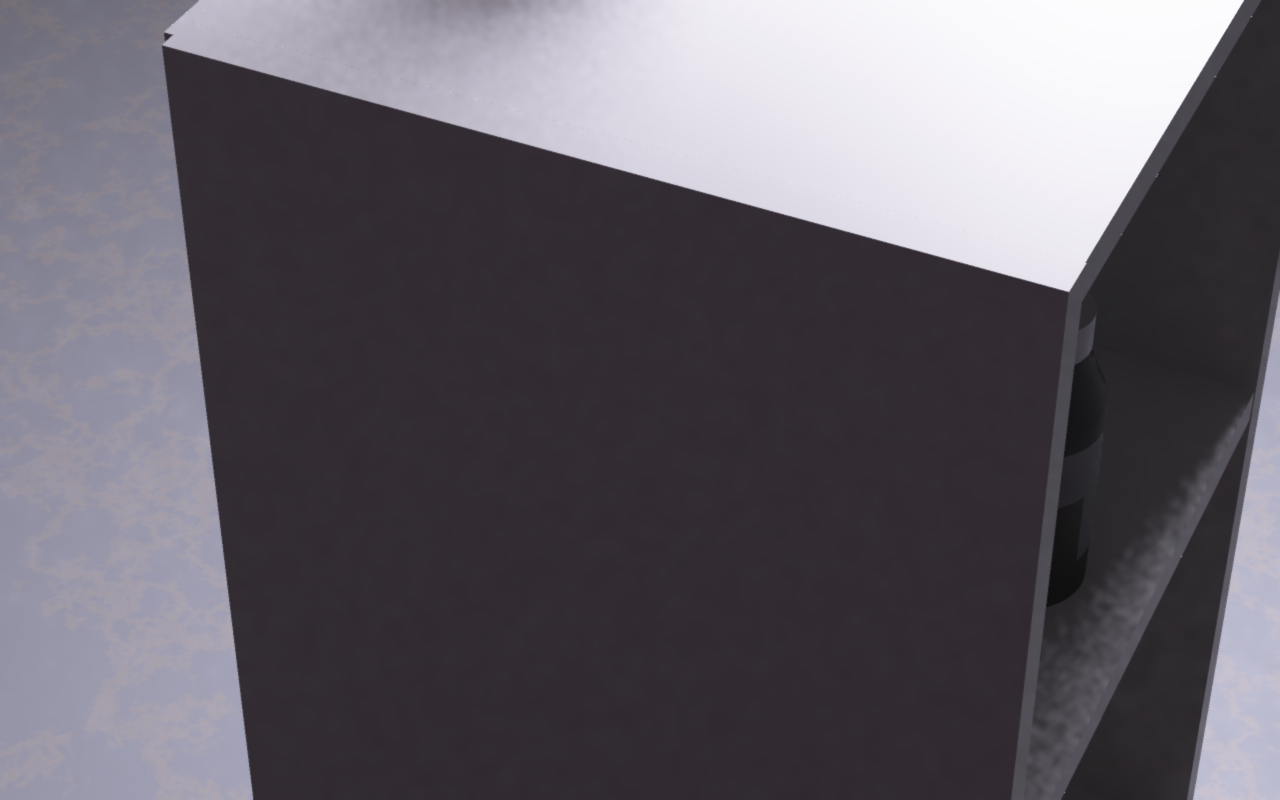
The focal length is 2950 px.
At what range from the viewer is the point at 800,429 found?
30.18 inches

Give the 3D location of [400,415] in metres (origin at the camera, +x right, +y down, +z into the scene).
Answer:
(-0.067, 0.004, 0.831)

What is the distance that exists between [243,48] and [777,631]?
215 mm

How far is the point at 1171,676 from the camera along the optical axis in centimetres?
111.5

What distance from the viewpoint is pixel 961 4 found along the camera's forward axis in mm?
804

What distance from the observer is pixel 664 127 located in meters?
0.758

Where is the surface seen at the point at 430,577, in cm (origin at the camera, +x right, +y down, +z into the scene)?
(-6.1, 5.2, 86.6)

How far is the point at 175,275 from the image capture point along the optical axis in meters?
1.822

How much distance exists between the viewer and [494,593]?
33.77 inches

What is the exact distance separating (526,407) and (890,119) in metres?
0.130

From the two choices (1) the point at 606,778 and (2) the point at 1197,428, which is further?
(2) the point at 1197,428

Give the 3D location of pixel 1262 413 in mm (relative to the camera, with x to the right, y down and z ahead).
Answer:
(362, 8, 1717)

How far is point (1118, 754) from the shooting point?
3.777ft

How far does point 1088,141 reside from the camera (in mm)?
752

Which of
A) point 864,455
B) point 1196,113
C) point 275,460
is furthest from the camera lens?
point 1196,113

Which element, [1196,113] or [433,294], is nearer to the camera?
[433,294]

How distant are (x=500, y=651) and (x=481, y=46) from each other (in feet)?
0.619

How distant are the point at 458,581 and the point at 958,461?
179 mm

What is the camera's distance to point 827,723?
2.715ft

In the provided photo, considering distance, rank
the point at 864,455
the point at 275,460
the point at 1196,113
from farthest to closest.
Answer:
1. the point at 1196,113
2. the point at 275,460
3. the point at 864,455

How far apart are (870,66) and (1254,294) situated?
26.7 cm

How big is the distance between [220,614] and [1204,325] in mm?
724
